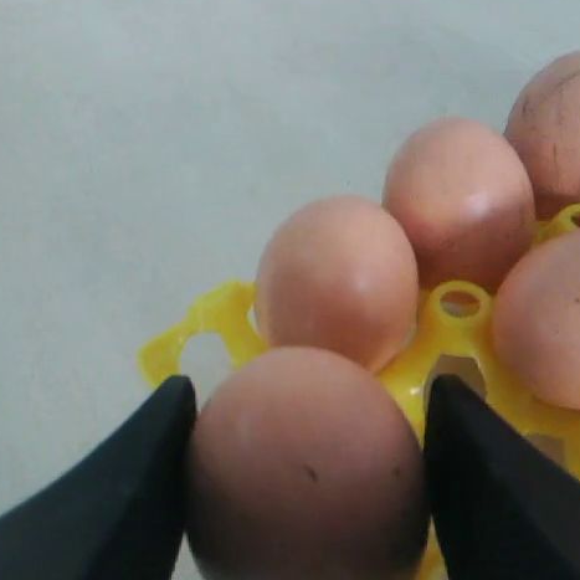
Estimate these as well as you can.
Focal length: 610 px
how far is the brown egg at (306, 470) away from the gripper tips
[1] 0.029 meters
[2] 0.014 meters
1

